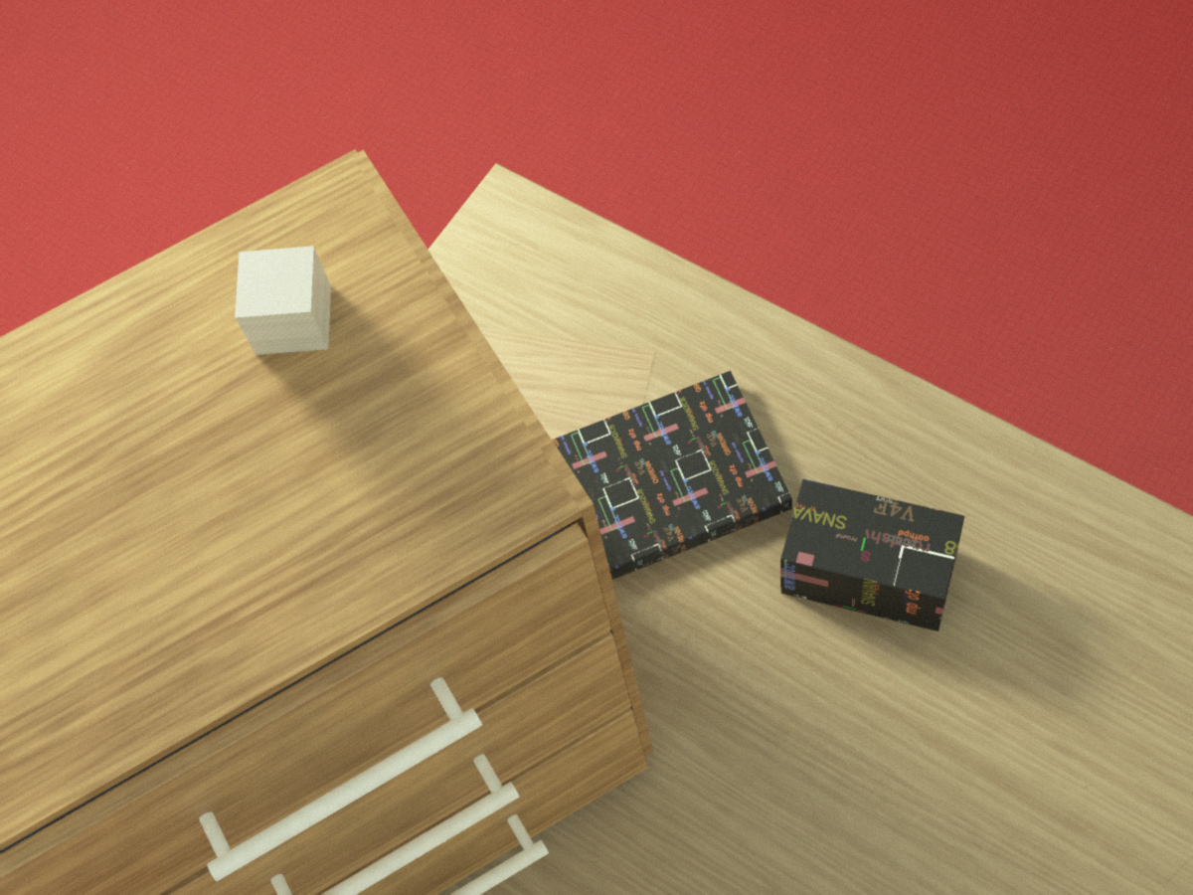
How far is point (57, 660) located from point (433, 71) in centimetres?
163.4

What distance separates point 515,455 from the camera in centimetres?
97.7

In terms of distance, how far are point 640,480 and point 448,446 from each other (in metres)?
0.481

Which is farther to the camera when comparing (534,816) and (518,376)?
(518,376)

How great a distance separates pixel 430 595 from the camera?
3.105 ft

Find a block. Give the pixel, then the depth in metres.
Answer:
[283, 300], 0.985 metres

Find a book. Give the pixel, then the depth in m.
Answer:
(675, 473), 1.450 m

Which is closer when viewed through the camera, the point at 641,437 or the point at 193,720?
the point at 193,720

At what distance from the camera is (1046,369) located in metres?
2.171

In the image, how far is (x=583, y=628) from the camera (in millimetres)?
1063

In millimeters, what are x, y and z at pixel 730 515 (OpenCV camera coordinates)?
(106, 54, 1429)

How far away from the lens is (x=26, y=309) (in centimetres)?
235.3

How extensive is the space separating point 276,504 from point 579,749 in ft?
1.153

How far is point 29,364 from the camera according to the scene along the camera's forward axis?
1034 millimetres

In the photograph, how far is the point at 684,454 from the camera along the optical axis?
1.457 m

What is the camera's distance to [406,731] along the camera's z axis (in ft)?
3.425

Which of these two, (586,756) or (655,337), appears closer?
(586,756)

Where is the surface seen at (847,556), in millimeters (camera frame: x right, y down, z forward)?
(188, 82, 1350)

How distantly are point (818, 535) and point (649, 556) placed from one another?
0.142 m
